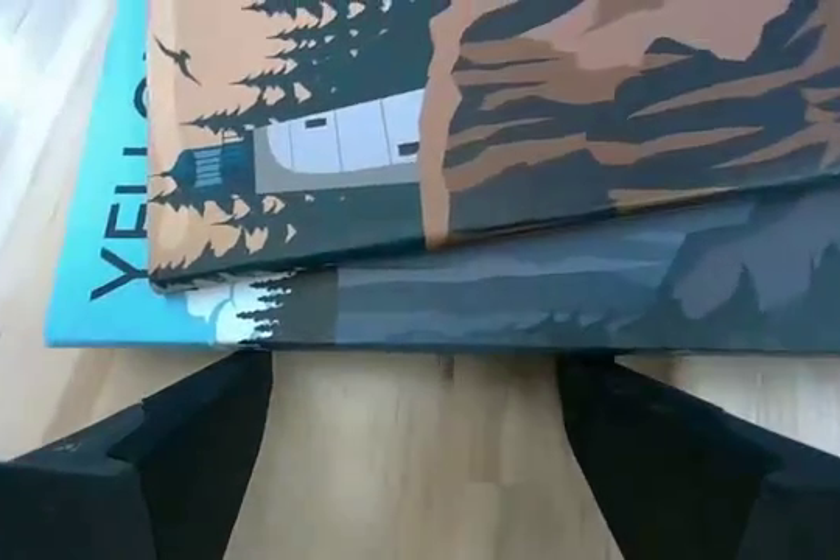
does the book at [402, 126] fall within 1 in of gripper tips no
